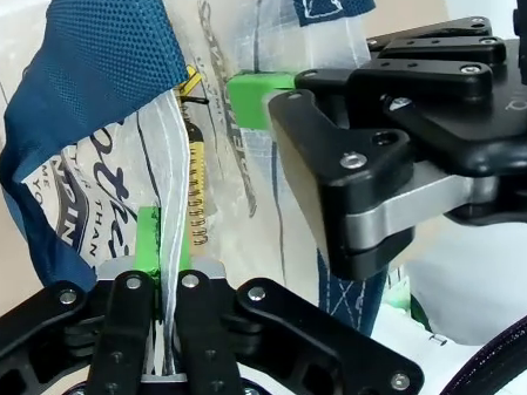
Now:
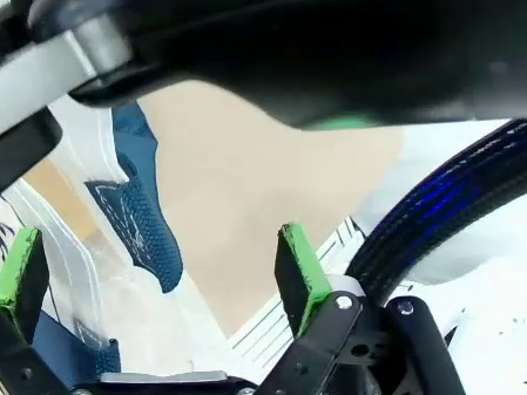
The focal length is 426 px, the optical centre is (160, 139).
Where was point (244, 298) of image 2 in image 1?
hidden
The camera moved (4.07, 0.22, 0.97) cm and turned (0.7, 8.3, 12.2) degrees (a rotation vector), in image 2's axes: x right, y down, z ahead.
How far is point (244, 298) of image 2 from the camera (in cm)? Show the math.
Match in image 1: hidden, so can't triangulate
Estimated depth ≈ 50.0 cm
